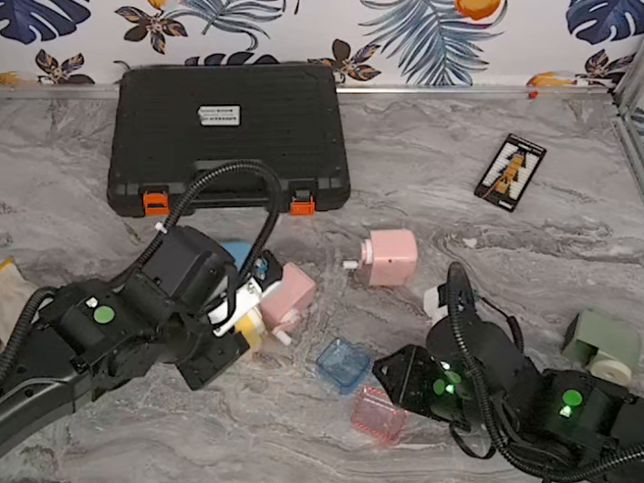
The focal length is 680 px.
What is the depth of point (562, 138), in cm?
118.0
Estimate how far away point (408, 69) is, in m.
1.26
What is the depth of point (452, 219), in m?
1.07
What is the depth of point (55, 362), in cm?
50.1
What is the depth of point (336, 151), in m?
1.08
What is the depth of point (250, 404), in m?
0.89
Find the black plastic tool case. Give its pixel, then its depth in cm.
(273, 131), 107.8 cm
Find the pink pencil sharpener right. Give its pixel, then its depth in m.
(390, 257), 0.938 m
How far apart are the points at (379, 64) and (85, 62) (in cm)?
54.0
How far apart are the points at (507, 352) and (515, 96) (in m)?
0.77
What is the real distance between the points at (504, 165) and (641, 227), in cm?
22.4
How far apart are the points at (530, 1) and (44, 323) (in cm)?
94.4
